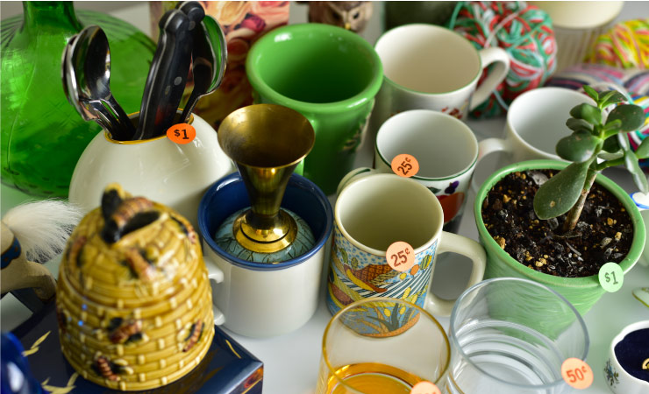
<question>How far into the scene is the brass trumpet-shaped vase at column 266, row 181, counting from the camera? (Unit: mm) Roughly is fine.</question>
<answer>656 mm</answer>
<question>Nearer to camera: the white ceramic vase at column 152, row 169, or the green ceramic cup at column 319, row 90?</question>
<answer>the white ceramic vase</answer>
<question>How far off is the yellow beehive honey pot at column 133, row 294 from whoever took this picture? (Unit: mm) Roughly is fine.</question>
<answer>554 mm</answer>
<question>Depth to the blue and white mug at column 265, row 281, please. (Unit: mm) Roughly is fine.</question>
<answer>685 mm</answer>
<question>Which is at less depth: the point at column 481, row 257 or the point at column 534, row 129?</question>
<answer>the point at column 481, row 257</answer>
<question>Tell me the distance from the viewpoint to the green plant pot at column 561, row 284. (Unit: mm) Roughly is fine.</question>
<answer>694 mm</answer>
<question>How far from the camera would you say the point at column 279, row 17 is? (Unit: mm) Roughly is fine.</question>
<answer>838 mm</answer>
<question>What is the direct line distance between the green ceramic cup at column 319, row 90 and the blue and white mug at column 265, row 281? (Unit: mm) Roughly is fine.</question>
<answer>251 mm</answer>
